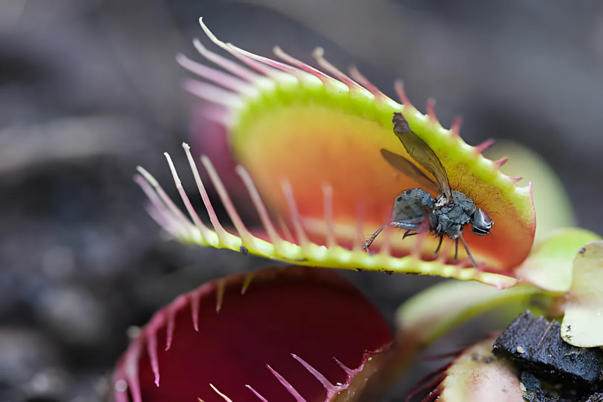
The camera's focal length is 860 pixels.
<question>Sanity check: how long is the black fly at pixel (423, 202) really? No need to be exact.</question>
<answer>Roughly 1 cm at its longest.</answer>
